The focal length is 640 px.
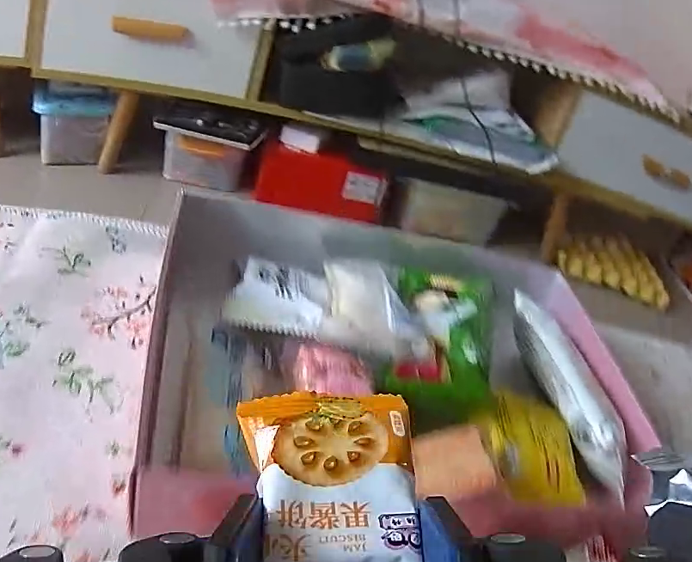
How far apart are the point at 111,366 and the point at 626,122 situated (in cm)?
105.1

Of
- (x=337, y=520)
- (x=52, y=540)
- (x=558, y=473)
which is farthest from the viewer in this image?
(x=558, y=473)

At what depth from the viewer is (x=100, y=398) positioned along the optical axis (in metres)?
0.270

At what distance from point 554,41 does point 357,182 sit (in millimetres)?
436

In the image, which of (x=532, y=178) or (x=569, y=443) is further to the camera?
(x=532, y=178)

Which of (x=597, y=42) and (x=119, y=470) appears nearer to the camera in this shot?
(x=119, y=470)

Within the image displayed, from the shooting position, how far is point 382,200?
3.758 feet

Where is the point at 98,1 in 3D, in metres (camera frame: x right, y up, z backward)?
(-0.388, 0.458, -0.902)

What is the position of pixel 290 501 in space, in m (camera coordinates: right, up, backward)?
(-0.013, -0.051, -0.143)

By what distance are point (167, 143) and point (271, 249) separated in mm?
818

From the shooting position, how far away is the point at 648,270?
135.1 cm

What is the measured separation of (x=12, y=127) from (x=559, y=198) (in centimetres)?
105.7

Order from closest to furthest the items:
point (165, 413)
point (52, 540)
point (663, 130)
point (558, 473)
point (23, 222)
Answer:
point (52, 540)
point (165, 413)
point (558, 473)
point (23, 222)
point (663, 130)

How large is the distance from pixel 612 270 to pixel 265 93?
79.6cm

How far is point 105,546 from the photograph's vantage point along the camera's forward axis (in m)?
0.211

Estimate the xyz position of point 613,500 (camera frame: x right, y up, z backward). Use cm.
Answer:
(13.9, -11.0, -29.6)

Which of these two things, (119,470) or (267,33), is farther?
(267,33)

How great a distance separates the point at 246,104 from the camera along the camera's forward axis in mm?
1033

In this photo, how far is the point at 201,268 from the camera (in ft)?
1.127

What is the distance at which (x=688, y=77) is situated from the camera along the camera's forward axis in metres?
1.246

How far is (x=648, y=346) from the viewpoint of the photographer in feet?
1.530

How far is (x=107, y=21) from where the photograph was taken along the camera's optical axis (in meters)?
0.924

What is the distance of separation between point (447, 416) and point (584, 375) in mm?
90
